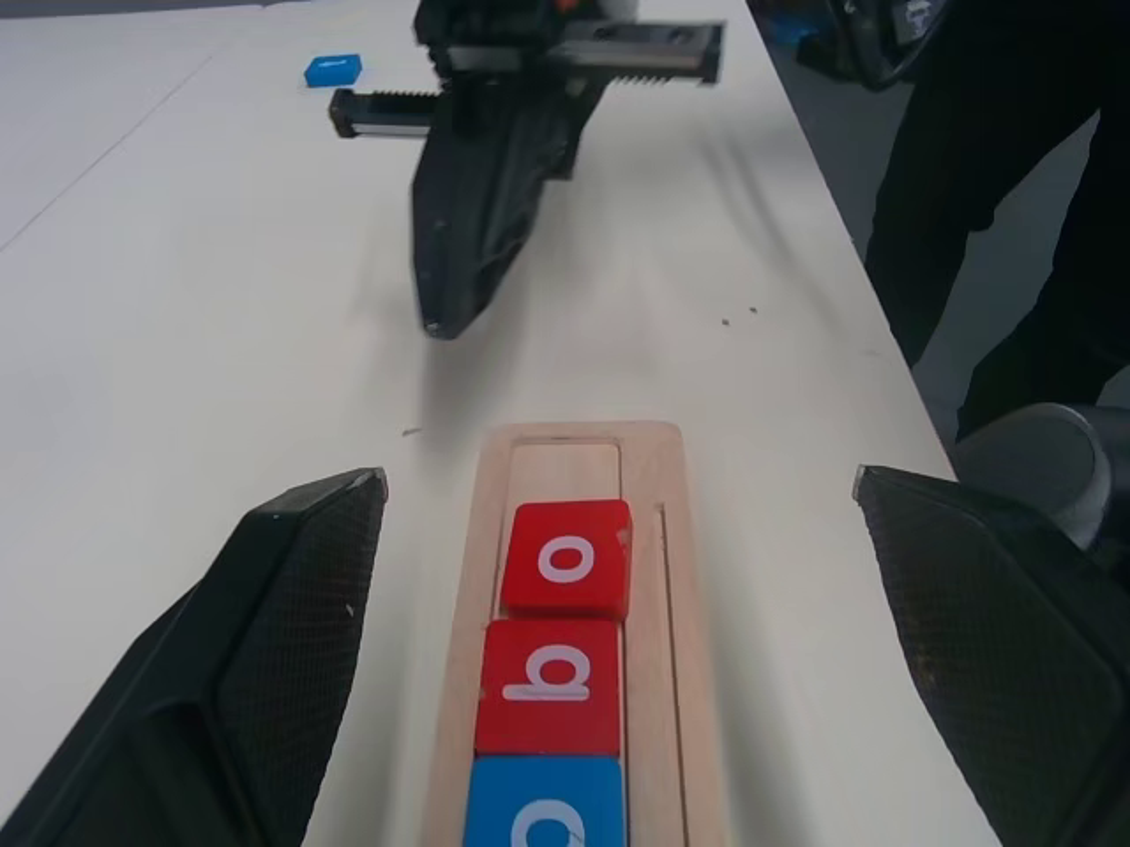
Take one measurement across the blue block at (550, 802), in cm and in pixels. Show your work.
True span ~ 3.0 cm
Edges: (468, 802), (622, 802)
Span in the image = 622 - 468 = 154 px
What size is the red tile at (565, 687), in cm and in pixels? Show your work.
True span ~ 3.0 cm
Edges: (481, 687), (618, 687)
Span in the image = 618 - 481 = 137 px
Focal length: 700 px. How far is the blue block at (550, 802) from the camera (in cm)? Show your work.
Depth = focal length * true span / span in the image = 700 * 3.0 / 154 = 13.6 cm
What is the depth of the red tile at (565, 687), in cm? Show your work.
Depth = focal length * true span / span in the image = 700 * 3.0 / 137 = 15.3 cm
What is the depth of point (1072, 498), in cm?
32.5
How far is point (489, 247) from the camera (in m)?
0.176
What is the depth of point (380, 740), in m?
0.165
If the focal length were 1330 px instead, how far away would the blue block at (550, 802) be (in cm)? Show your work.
Depth = focal length * true span / span in the image = 1330 * 3.0 / 154 = 25.9 cm
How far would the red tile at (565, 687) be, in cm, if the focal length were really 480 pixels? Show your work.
Depth = focal length * true span / span in the image = 480 * 3.0 / 137 = 10.5 cm
